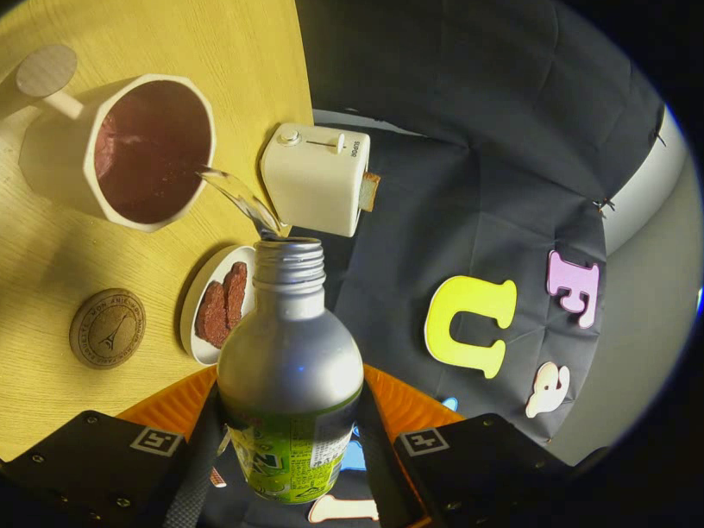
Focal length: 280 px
- What's the z-distance of the silver bottle at <290, 348> from the camera? A rough figure will do.
- 96 mm
- Tell me the distance between the camera and the cream toaster at <317, 178>. A rough figure will do.
- 379 mm
- In this picture, how far from the camera is the round wooden coaster at <108, 329>? A rough figure will do.
- 167 mm
- how far away is the cream cup at <143, 151> from the camera in this shot
A rough figure will do.
- 115 mm
- Compare the depth of the spot at pixel <175, 262> and the spot at pixel <247, 443>. Which is farther?
- the spot at pixel <175, 262>
- For my depth test, please say which of the spot at pixel <112, 169> and the spot at pixel <411, 62> is the farther object.
- the spot at pixel <411, 62>
